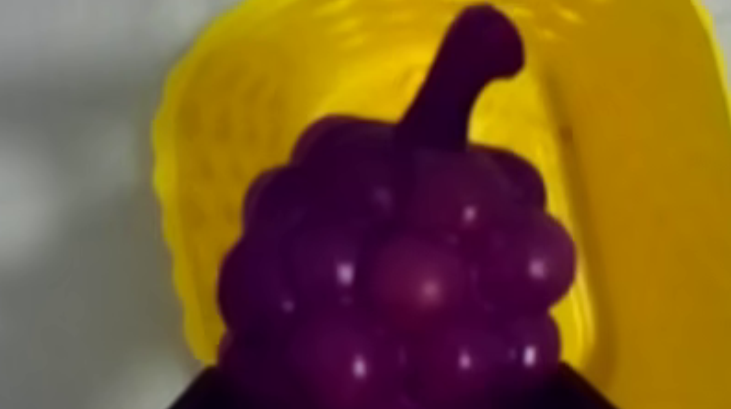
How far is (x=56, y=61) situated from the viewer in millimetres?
350

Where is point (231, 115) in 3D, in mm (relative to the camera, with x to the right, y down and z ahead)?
(-51, -34, 269)

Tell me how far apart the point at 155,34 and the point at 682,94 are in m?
0.249

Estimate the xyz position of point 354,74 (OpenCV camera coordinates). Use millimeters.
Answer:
(-5, -60, 326)

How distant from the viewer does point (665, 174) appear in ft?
0.853

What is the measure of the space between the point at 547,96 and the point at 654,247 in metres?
0.088

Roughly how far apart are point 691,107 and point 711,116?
12mm

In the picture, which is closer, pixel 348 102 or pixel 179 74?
pixel 179 74

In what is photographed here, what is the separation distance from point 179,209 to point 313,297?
0.412ft

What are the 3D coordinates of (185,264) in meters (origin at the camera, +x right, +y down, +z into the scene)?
(-0.058, 0.019, 0.223)

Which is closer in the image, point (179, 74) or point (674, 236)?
point (179, 74)

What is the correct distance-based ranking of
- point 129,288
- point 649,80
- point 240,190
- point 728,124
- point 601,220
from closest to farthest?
point 728,124
point 649,80
point 240,190
point 601,220
point 129,288

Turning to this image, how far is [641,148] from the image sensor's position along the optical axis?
0.899 feet

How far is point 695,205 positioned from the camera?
0.242 metres

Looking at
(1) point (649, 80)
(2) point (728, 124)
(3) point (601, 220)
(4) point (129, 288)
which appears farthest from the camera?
(4) point (129, 288)

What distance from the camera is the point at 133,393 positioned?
347 mm

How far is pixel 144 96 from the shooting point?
13.59 inches

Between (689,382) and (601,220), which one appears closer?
(689,382)

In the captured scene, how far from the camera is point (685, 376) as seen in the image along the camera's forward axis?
10.21 inches

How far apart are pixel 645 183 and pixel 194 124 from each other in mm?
179

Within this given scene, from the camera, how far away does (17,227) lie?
0.353 m

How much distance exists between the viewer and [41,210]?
0.352 m

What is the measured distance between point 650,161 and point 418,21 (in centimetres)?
11.3
